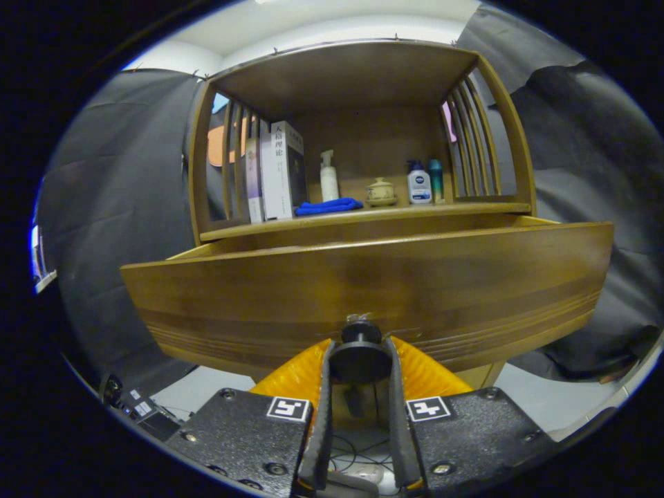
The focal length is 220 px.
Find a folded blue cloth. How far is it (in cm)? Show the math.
Position in the image: (328, 206)
Edges: (295, 210), (361, 202)
Apparent span = sqrt((361 - 295)^2 + (210 - 202)^2) = 66 px
Actual span: about 14.9 cm
Depth = focal length * actual span / apparent span = 220 * 14.9 / 66 = 49.7 cm
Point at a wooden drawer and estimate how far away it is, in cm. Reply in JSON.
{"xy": [366, 283], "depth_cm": 11.8}
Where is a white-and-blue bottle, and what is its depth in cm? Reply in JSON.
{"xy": [419, 184], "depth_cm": 56.2}
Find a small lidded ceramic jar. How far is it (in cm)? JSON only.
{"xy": [380, 191], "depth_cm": 52.6}
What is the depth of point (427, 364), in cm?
9.5
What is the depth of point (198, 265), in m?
0.116
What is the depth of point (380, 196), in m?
0.530
